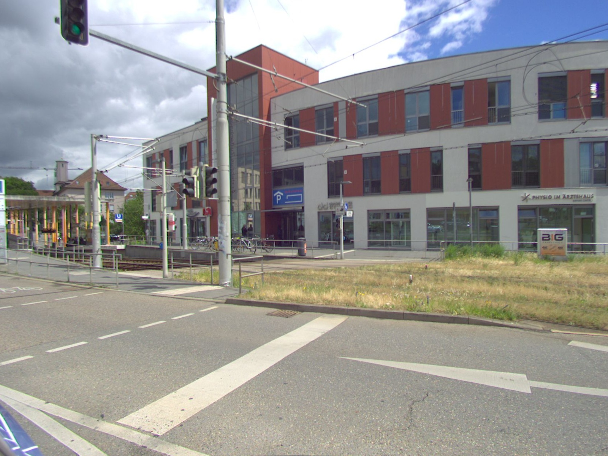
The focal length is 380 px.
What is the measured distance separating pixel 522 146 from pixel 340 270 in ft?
54.0

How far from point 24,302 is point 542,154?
26238 mm

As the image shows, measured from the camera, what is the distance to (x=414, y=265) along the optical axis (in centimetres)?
1574

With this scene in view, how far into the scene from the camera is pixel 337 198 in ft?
91.8

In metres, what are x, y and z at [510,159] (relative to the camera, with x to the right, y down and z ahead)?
(12.78, -4.12, 23.63)

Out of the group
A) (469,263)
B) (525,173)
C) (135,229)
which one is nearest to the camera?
(469,263)

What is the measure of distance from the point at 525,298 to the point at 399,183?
18350mm

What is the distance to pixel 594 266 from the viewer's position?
1440 cm

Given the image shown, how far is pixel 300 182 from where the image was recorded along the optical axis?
98.6 ft

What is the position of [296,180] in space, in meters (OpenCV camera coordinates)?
(-0.61, -3.74, 30.57)

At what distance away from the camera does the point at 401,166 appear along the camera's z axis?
25899 mm

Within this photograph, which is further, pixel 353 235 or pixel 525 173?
pixel 353 235

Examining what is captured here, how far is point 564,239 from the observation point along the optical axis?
663 inches

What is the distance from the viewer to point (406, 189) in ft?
84.4

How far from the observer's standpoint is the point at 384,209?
86.1ft

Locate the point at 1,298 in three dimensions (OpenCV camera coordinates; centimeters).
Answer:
(-730, 166, 907)

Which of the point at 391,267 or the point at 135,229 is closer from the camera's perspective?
the point at 391,267

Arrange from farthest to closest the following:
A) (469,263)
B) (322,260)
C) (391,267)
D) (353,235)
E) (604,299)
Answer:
(353,235)
(322,260)
(469,263)
(391,267)
(604,299)

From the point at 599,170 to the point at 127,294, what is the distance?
87.1 ft

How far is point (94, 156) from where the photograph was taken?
17077 millimetres

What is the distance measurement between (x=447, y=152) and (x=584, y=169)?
7.95 m

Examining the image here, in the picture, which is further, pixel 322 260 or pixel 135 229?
pixel 135 229

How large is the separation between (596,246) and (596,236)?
54 cm
